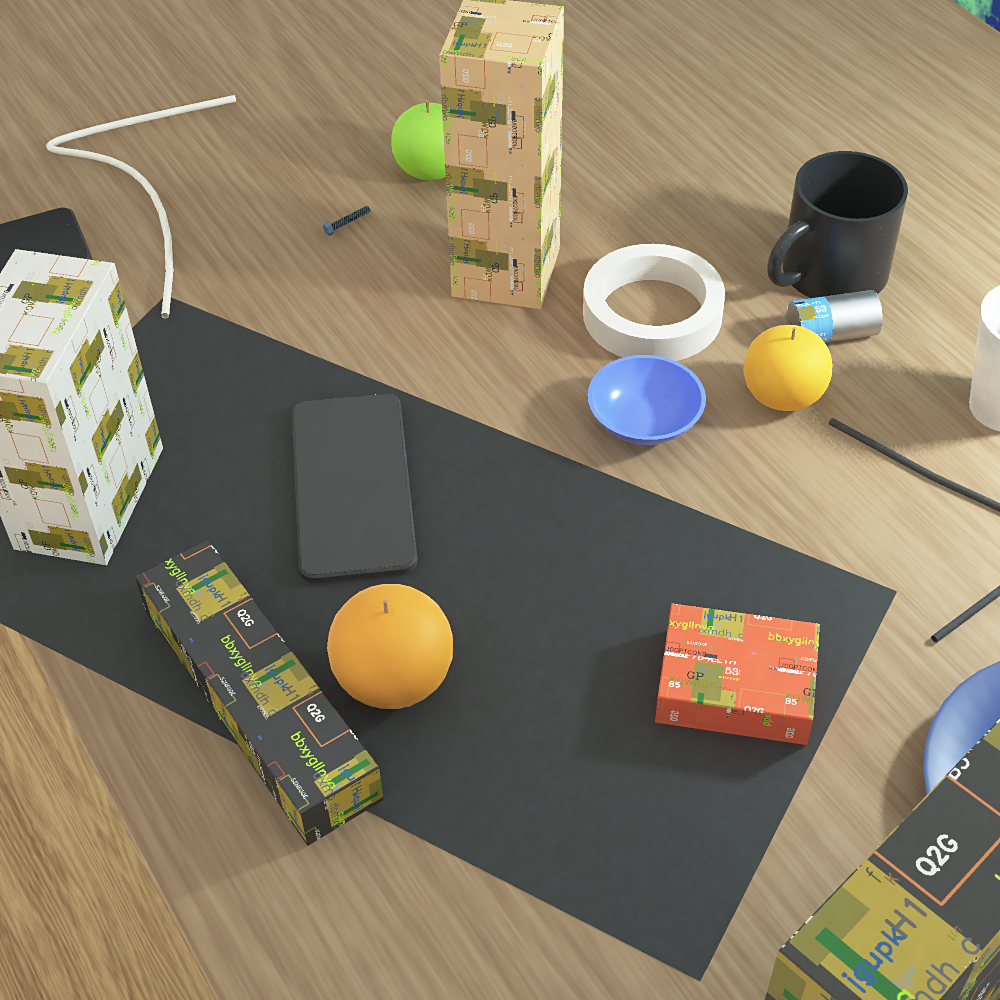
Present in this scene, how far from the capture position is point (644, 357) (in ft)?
3.66

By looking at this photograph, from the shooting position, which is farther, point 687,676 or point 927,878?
point 687,676

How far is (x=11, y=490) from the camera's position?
99.3 centimetres

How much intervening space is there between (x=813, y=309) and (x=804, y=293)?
60 mm

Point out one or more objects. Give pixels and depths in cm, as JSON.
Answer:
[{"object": "bolt", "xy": [344, 220], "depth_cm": 124.6}]

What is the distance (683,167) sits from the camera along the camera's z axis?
129.2 cm

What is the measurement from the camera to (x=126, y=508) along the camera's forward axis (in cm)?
105.1

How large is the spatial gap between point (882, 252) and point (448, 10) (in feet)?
1.67

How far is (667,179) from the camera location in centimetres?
128.3

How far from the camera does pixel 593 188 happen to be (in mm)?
1277

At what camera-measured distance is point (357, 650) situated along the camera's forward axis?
91.5 cm

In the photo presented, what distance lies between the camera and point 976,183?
50.14 inches

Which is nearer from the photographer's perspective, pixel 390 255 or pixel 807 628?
pixel 807 628

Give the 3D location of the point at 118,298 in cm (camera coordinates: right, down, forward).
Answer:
(-23.6, -12.5, 98.6)

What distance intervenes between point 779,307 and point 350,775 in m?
0.51

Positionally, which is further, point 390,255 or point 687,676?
point 390,255

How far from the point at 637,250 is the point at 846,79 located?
1.033 ft

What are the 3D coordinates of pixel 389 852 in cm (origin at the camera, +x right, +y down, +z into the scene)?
(-6.2, 19.9, 89.8)
